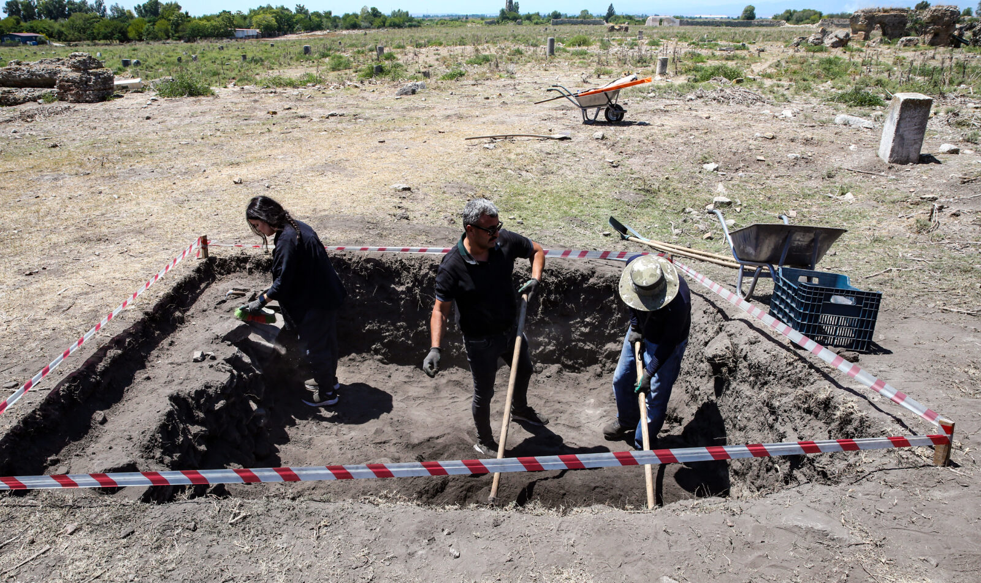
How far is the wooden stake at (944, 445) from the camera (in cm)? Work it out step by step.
Endpoints: (946, 418), (939, 466)
Physical size: about 29.9 cm
Apparent size = sqrt((946 - 939)^2 + (466 - 418)^2) = 49 px
Focal length: about 550 px
Distance = focal length * physical size / apparent size = 550 * 29.9 / 49 = 335.6 cm
